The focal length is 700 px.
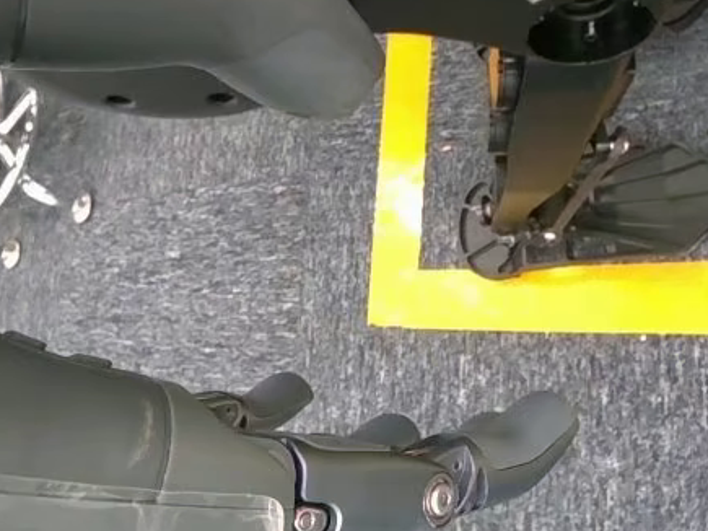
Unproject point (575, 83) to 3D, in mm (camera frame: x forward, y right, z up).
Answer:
(322, 104, 85)

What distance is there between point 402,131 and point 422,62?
0.081 m

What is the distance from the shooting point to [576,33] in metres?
0.288

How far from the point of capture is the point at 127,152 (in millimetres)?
1086

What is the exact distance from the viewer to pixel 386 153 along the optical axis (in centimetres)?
78.8

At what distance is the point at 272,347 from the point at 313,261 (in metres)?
0.115

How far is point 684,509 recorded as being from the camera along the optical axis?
549mm

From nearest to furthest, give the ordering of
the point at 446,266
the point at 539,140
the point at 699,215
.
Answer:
the point at 539,140
the point at 699,215
the point at 446,266

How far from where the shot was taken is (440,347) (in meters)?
0.708

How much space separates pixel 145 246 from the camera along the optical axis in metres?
1.024

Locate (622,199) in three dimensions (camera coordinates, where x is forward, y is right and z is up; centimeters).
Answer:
(59.9, 23.4, 5.7)

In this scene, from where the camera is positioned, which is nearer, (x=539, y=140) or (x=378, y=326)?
(x=539, y=140)

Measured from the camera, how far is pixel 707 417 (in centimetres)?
55.0

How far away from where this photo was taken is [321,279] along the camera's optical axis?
816 mm

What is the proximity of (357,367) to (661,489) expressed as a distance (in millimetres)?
327

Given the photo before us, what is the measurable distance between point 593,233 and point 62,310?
847mm

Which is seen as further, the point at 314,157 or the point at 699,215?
the point at 314,157

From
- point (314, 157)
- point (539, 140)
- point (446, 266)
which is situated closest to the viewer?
point (539, 140)

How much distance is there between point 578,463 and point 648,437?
65 mm

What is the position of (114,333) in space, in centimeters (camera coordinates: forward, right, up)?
(103.2, -34.5, -9.7)

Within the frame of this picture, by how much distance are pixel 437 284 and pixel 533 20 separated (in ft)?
1.553

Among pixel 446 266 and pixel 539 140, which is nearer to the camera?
pixel 539 140

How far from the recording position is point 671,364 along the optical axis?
57.3 centimetres
